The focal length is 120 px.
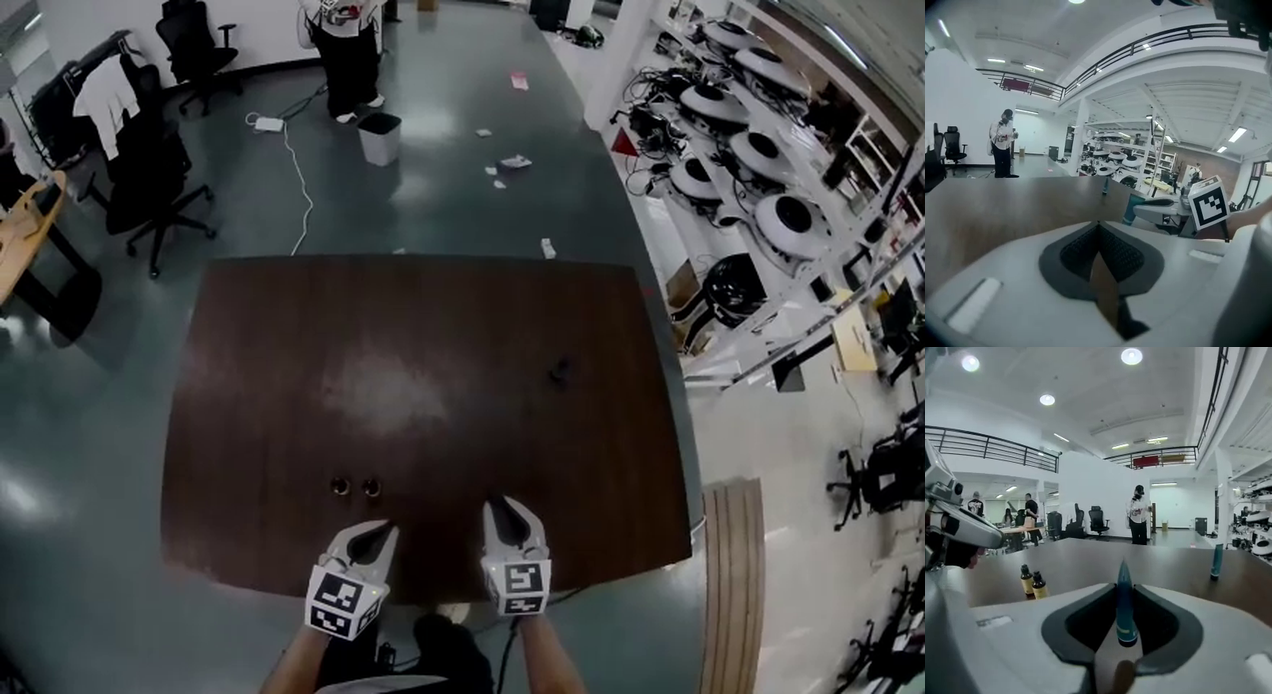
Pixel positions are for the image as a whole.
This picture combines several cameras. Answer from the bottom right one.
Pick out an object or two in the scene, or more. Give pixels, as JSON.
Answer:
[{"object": "thin teal bottle", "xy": [1126, 625]}]

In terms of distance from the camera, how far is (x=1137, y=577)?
1.058 ft

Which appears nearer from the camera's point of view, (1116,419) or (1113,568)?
(1113,568)

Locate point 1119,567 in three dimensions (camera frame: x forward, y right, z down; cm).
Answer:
(40.6, 7.1, 16.6)

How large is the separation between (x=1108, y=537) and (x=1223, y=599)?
12.974 feet

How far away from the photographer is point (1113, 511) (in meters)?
3.970

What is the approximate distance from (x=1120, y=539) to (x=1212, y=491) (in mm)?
4855

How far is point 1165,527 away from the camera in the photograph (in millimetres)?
4770

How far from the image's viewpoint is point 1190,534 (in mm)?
3813

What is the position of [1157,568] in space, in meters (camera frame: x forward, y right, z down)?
(0.350, 0.194, 0.166)

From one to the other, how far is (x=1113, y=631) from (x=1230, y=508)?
9.065 ft

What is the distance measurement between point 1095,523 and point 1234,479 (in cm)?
378.7

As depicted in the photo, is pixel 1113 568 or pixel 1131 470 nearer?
pixel 1113 568

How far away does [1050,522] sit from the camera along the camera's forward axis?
4.599 m

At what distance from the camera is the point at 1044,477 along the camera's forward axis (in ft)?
15.800

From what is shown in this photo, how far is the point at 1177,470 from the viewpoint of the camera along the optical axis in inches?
155.91

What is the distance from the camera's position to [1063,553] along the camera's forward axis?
60.4cm
